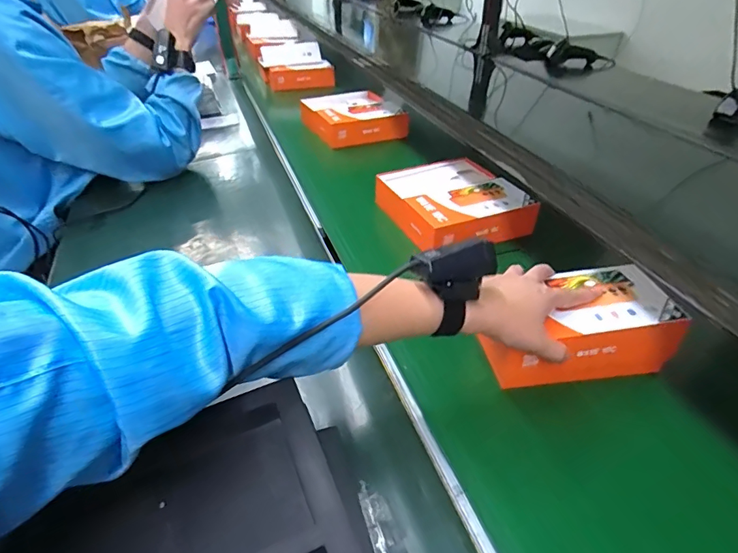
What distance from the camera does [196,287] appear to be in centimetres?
31.1

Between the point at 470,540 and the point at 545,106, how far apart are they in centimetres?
180.2

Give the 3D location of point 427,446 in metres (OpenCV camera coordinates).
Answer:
(0.055, 0.160, 0.428)

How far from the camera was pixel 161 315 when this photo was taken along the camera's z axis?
0.939 ft

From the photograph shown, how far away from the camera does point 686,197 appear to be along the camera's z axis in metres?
1.267

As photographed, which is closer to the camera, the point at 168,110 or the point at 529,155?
the point at 168,110

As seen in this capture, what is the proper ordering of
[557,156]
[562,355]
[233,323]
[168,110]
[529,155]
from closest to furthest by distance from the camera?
[233,323] < [562,355] < [168,110] < [529,155] < [557,156]

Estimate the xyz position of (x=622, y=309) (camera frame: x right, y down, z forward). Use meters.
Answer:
(0.261, 0.034, 0.469)

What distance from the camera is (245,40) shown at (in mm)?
1942

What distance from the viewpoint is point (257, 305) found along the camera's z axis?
0.317m

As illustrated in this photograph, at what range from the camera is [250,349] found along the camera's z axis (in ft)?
1.045

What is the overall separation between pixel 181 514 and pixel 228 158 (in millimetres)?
783

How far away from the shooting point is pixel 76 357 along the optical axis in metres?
0.235

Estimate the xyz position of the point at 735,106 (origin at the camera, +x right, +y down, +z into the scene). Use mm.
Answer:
(928, -431, 1162)

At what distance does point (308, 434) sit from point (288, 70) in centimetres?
124.8

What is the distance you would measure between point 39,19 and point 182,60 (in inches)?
9.32

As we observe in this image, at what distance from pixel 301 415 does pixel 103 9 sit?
1886 millimetres

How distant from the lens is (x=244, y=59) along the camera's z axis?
1986 millimetres

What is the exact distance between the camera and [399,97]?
4.736 feet

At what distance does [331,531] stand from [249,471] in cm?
8.6

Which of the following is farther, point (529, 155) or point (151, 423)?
point (529, 155)

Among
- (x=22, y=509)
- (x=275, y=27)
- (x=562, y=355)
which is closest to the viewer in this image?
(x=22, y=509)

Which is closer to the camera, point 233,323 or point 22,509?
point 22,509
